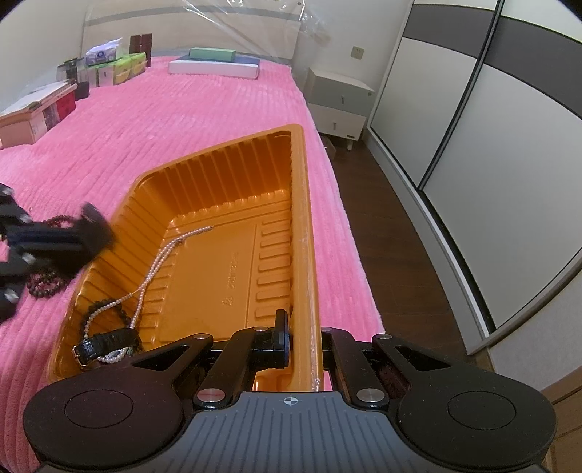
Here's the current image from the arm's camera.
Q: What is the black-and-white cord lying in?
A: The orange-brown bin
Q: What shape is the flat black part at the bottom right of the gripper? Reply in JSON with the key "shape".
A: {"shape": "rounded"}
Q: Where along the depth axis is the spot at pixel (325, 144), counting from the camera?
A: 166.9 cm
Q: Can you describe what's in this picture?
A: A black gripper is in front of an orange-brown plastic bin with a cord inside, set on a pink cloth with boxes and other items on it, beside a dark wood-look floor and sliding doors.
